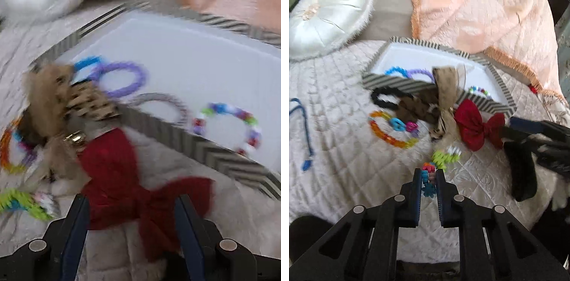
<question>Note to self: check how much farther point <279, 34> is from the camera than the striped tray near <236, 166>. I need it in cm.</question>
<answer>16.3 centimeters.</answer>
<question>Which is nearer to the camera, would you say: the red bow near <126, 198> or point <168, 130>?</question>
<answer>The red bow near <126, 198>.</answer>
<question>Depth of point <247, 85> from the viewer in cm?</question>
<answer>25.6 centimeters.</answer>
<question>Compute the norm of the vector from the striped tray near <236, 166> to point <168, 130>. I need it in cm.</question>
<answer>6.3 centimeters.</answer>
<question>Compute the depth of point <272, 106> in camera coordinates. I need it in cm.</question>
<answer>23.4 centimeters.</answer>
